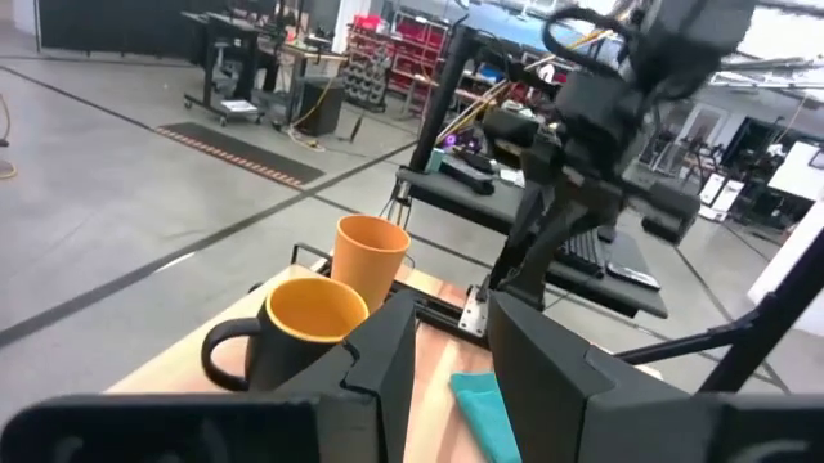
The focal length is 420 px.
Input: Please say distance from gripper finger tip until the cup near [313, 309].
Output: 321 mm away.
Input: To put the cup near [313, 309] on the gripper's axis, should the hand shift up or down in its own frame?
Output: You'd move down.
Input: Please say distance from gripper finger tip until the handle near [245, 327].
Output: 285 mm away.
